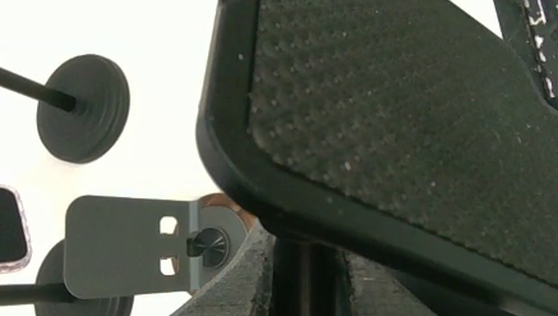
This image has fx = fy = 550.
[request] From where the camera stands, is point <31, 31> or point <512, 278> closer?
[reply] point <512, 278>
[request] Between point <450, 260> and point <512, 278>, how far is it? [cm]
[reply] 0.9 cm
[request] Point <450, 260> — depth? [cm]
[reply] 5.6 cm
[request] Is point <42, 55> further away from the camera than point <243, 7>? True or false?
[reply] true
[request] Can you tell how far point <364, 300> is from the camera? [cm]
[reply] 8.9 cm
